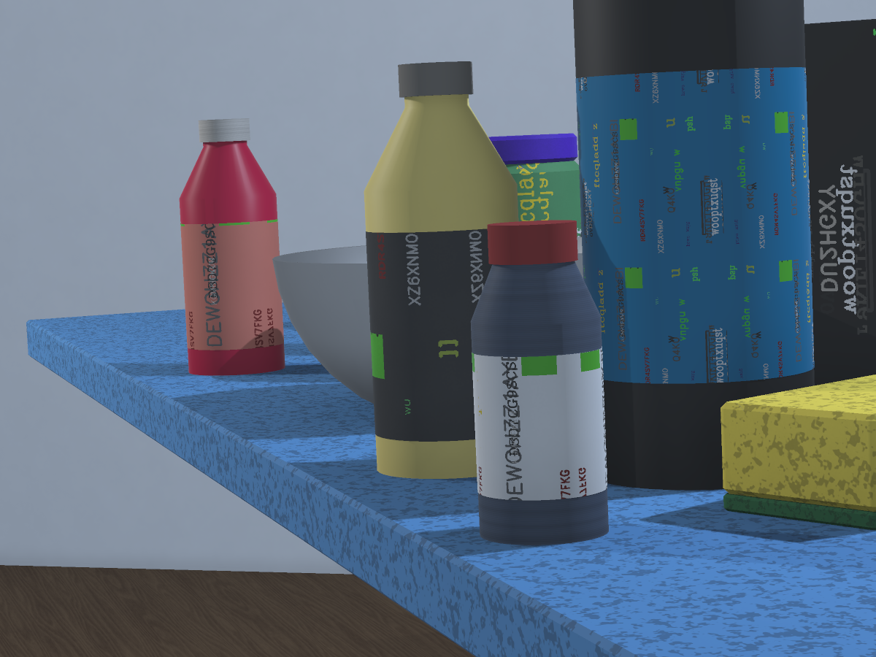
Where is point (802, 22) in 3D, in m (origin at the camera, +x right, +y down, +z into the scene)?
(0.138, -0.116, 0.808)

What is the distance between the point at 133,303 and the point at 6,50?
57.9 centimetres

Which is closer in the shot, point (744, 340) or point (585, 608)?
point (585, 608)

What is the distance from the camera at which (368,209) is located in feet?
2.813

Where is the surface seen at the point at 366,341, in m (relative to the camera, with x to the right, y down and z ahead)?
(-0.033, 0.006, 0.995)

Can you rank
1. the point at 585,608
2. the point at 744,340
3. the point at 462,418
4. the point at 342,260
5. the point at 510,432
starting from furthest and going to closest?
1. the point at 342,260
2. the point at 462,418
3. the point at 744,340
4. the point at 510,432
5. the point at 585,608

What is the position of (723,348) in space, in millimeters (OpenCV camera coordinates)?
(106, 7, 790)

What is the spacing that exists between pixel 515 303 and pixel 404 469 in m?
0.169

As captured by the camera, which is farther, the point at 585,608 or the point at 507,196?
the point at 507,196

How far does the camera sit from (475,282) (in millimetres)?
842

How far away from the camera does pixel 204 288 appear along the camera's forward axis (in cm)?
124.8

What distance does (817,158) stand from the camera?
1.006 m

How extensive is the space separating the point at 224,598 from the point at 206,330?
2.856 m

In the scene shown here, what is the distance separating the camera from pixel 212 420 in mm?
1052

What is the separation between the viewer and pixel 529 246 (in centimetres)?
70.3

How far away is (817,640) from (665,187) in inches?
10.35

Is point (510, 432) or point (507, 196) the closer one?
point (510, 432)

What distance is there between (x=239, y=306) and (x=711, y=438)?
0.505m

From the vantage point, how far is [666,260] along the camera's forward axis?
790 mm

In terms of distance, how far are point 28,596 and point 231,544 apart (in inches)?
16.44

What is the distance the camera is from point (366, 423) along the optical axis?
3.344ft

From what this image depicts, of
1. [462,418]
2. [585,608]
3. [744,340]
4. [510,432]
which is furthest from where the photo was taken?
[462,418]

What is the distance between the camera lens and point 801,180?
2.643 ft
